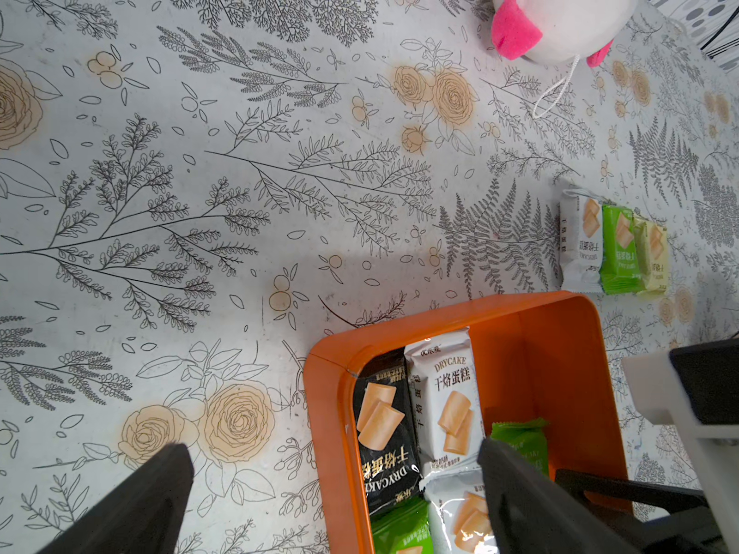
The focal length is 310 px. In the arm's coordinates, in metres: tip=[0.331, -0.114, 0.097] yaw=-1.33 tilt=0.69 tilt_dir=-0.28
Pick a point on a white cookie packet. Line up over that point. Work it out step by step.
White cookie packet: pixel (460, 526)
Going straight down, the gripper lands at: (270, 392)
Gap right in the image ≈ 0.104 m
Gap up in the image ≈ -0.072 m
Image right, in the arm's axes = (cos(yaw), sin(yaw)) = (cos(-1.33), sin(-1.33)) = (0.238, -0.971)
Image up, in the arm's axes = (-sin(yaw), cos(yaw)) = (0.971, 0.238)
Move = gap right × image right + gap up × image up = 0.104 × (0.238, -0.971) + (-0.072) × (0.971, 0.238) = (-0.045, -0.118) m
New position = tip + move = (0.331, -0.114) + (-0.045, -0.118) = (0.286, -0.232) m
Distance to move = √((-0.045)² + (-0.118)²) = 0.126 m
Lined up before moving (within 0.02 m)? 0.126 ≥ 0.02, so no
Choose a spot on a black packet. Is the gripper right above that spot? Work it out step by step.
Black packet: pixel (392, 472)
Going straight down, the gripper lands at: (270, 392)
Gap right in the image ≈ 0.059 m
Gap up in the image ≈ -0.037 m
Image right, in the arm's axes = (cos(yaw), sin(yaw)) = (cos(-1.33), sin(-1.33)) = (0.238, -0.971)
Image up, in the arm's axes = (-sin(yaw), cos(yaw)) = (0.971, 0.238)
Move = gap right × image right + gap up × image up = 0.059 × (0.238, -0.971) + (-0.037) × (0.971, 0.238) = (-0.022, -0.066) m
New position = tip + move = (0.331, -0.114) + (-0.022, -0.066) = (0.309, -0.180) m
Distance to move = √((-0.022)² + (-0.066)²) = 0.070 m
Lined up (within 0.02 m)? 0.070 ≥ 0.02, so no
